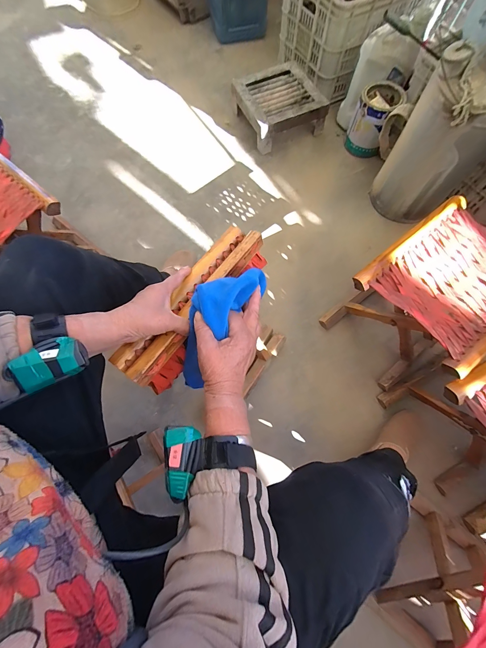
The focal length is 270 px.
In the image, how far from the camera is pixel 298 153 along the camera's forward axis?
1011mm

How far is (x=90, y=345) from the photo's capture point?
1.117 feet

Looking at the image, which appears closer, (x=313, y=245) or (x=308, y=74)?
(x=313, y=245)

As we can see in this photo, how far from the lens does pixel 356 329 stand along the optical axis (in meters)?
0.79

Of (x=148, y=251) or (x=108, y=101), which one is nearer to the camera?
(x=148, y=251)

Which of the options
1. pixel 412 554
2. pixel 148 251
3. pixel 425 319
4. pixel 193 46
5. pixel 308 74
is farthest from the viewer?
pixel 193 46

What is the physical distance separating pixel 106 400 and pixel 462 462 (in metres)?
0.92

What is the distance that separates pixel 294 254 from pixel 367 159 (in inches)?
18.99

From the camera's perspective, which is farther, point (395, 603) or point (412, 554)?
point (412, 554)

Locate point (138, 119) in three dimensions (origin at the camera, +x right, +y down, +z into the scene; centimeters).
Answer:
(-42.7, -84.1, 111.2)

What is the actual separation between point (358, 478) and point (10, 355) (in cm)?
41.3

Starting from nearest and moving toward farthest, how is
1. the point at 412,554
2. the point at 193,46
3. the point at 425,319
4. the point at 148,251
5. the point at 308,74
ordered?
the point at 425,319 → the point at 412,554 → the point at 148,251 → the point at 308,74 → the point at 193,46

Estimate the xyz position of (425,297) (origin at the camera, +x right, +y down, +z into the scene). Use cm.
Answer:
(35.5, -5.1, 52.7)

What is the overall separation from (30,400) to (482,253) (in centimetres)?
82.6

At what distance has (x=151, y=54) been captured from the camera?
3.861 ft

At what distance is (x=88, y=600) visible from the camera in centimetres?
16.0

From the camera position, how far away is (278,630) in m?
0.20

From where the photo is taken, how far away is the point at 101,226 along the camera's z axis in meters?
0.92

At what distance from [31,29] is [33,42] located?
262 mm

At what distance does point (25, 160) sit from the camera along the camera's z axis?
101.1 cm

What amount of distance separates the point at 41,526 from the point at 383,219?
1061 mm

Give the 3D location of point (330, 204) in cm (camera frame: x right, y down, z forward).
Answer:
(30.1, -41.0, 93.2)

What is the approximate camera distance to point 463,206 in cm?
58.4
